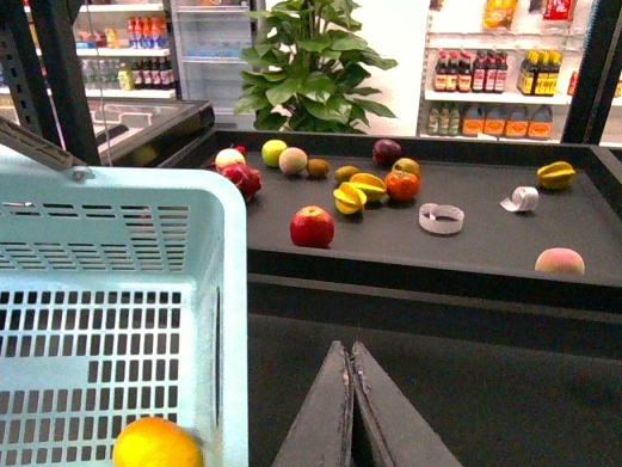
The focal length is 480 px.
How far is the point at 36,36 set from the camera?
0.761 metres

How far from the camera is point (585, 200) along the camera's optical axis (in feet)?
4.105

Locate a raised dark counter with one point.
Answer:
(475, 247)

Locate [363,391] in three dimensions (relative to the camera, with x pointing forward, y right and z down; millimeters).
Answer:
(81, 9, 27)

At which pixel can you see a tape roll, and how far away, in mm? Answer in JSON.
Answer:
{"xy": [439, 219], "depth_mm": 1150}

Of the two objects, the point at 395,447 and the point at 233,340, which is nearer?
the point at 395,447

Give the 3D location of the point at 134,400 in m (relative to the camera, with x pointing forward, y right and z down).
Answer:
(0.491, -0.187, 0.177)

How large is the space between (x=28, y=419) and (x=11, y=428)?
1.7 cm

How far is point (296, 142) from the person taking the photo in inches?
62.50

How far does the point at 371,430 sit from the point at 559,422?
67.6cm

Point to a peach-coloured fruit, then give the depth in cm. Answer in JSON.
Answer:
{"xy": [559, 260], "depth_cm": 89.8}

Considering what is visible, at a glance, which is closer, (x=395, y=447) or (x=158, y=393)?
(x=395, y=447)

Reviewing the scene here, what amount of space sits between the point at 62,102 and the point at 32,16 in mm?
134

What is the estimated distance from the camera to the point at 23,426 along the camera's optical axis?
1.514 feet

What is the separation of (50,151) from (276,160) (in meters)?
1.152

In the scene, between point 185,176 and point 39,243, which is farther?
point 39,243

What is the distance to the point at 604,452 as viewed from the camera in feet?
1.936

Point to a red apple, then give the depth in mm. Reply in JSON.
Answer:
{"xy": [311, 227], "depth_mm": 1032}

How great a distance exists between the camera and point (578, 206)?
1.217 m

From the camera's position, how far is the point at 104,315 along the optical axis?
50.9cm

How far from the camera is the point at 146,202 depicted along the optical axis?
15.24 inches
